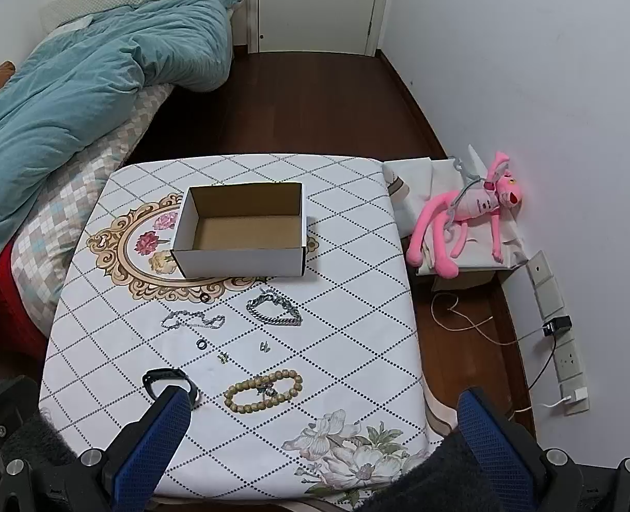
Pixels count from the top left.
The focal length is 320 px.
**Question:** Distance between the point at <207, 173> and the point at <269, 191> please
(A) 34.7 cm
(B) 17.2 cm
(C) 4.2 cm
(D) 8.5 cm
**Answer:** (B)

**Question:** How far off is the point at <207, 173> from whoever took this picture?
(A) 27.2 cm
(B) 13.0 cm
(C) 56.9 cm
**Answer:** (C)

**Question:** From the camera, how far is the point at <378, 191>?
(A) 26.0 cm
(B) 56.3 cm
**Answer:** (B)

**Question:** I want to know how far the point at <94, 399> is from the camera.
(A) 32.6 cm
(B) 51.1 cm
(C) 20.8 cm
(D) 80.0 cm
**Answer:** (A)

